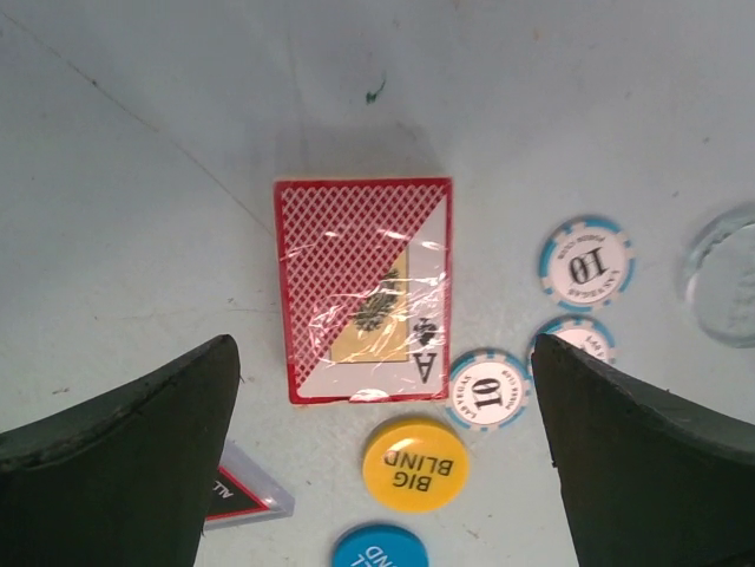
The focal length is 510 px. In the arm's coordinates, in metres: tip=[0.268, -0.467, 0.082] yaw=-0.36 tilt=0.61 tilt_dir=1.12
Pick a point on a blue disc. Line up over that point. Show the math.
Blue disc: at (378, 543)
Going straight down, the gripper lands at: (378, 298)
Error right in the picture ≈ -0.002 m
Error up in the picture ≈ -0.134 m
Picture right, in the arm's axes = (cos(yaw), sin(yaw)) = (cos(-0.36), sin(-0.36)) = (0.936, -0.352)
Picture up, in the arm's axes = (-sin(yaw), cos(yaw)) = (0.352, 0.936)
Move = error right × picture right + error up × picture up = -0.002 × (0.936, -0.352) + (-0.134) × (0.352, 0.936) = (-0.049, -0.125) m
Goal = tip + move = (0.268, -0.467) + (-0.049, -0.125) = (0.219, -0.592) m
Distance to move = √((-0.049)² + (-0.125)²) = 0.134 m
Lined up before moving (within 0.02 m)? 0.134 ≥ 0.02, so no
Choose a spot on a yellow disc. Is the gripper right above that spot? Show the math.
Yellow disc: at (417, 463)
Going straight down, the gripper lands at: (378, 298)
Error right in the picture ≈ 0.018 m
Error up in the picture ≈ -0.087 m
Picture right, in the arm's axes = (cos(yaw), sin(yaw)) = (cos(-0.36), sin(-0.36)) = (0.936, -0.352)
Picture up, in the arm's axes = (-sin(yaw), cos(yaw)) = (0.352, 0.936)
Move = error right × picture right + error up × picture up = 0.018 × (0.936, -0.352) + (-0.087) × (0.352, 0.936) = (-0.014, -0.088) m
Goal = tip + move = (0.268, -0.467) + (-0.014, -0.088) = (0.254, -0.555) m
Distance to move = √((-0.014)² + (-0.088)²) = 0.089 m
Lined up (within 0.02 m)? 0.089 ≥ 0.02, so no
